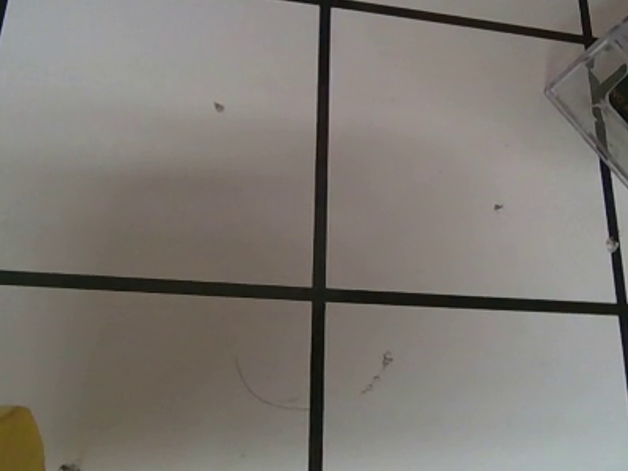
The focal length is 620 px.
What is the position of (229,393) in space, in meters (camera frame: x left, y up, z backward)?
(0.023, -0.042, -0.169)

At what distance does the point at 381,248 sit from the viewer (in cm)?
18.8

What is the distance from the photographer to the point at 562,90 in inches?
8.49

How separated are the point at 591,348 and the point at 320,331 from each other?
86 mm

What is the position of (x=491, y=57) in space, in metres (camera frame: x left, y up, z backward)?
(-0.063, 0.063, -0.214)

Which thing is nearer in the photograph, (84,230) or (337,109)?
(84,230)

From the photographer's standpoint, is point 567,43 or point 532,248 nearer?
point 532,248

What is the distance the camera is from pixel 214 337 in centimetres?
17.3

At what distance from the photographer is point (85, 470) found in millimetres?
159

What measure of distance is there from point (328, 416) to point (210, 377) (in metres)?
0.03

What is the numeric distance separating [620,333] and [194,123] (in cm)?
14.9

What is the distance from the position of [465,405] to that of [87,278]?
0.11m

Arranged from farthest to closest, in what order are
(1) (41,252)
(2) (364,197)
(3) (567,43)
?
(3) (567,43), (2) (364,197), (1) (41,252)

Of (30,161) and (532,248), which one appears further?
(532,248)

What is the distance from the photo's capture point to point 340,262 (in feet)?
0.61

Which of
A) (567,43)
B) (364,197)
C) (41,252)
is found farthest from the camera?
(567,43)

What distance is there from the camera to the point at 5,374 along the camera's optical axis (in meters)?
0.16

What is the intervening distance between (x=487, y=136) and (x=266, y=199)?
78 millimetres

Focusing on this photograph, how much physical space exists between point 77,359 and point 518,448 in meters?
0.12

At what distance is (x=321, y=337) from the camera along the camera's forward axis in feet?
0.58

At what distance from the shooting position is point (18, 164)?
6.92 inches

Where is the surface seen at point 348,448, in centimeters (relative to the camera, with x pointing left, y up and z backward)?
(-1.0, -5.8, -17.1)

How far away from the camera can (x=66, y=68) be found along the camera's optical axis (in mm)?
186
